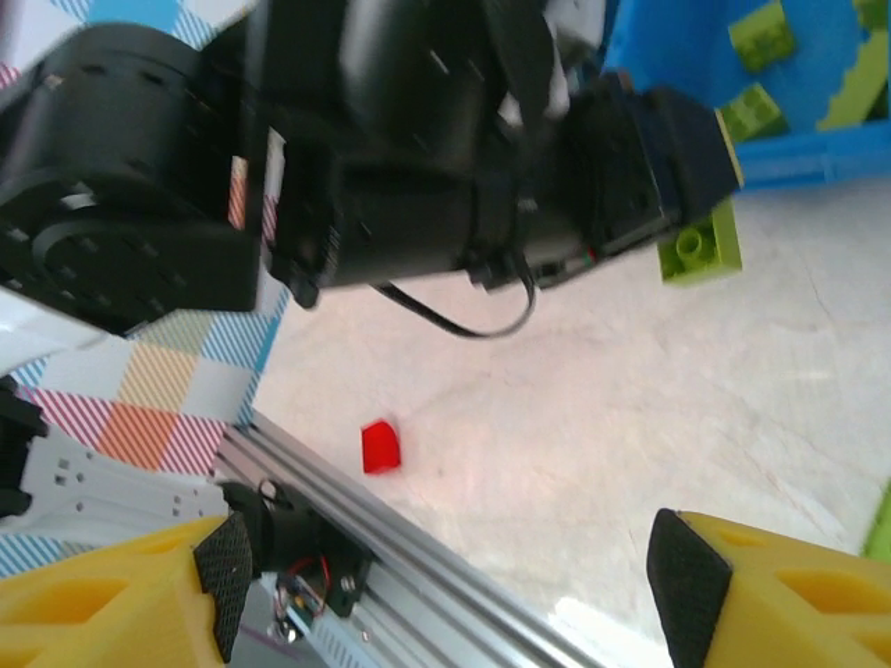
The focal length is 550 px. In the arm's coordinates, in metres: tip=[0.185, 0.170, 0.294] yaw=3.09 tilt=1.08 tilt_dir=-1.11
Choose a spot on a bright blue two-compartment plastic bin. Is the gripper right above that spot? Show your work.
Bright blue two-compartment plastic bin: pixel (673, 42)
Spot straight below the gripper: (815, 563)
Offset right in the picture: about 0.009 m (as if seen from straight overhead; perspective puts the point's pixel left of the landing spot)
Offset up in the picture: about 0.328 m
Picture right, in the arm's axes = (cos(yaw), sin(yaw)) = (cos(3.09), sin(3.09)) = (-0.999, 0.052)
Picture up, in the arm's axes = (-sin(yaw), cos(yaw)) = (-0.052, -0.999)
Move = offset right * picture right + offset up * picture up = 0.009 * (-0.999, 0.052) + 0.328 * (-0.052, -0.999) = (-0.026, -0.327) m
Goal = tip + move = (0.185, 0.170) + (-0.026, -0.327) = (0.159, -0.157) m
Distance to move = sqrt((-0.026)^2 + (-0.327)^2) = 0.328 m
Lined up (within 0.02 m)? 0.328 >= 0.02, so no
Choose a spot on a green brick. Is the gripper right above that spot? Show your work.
Green brick: pixel (762, 38)
Spot straight below the gripper: (815, 563)
Offset right in the picture: about 0.055 m (as if seen from straight overhead; perspective puts the point's pixel left of the landing spot)
Offset up in the picture: about 0.321 m
Picture right, in the arm's axes = (cos(yaw), sin(yaw)) = (cos(3.09), sin(3.09)) = (-0.999, 0.052)
Picture up, in the arm's axes = (-sin(yaw), cos(yaw)) = (-0.052, -0.999)
Move = offset right * picture right + offset up * picture up = 0.055 * (-0.999, 0.052) + 0.321 * (-0.052, -0.999) = (-0.072, -0.318) m
Goal = tip + move = (0.185, 0.170) + (-0.072, -0.318) = (0.113, -0.148) m
Distance to move = sqrt((-0.072)^2 + (-0.318)^2) = 0.326 m
Lined up (within 0.02 m)? 0.326 >= 0.02, so no
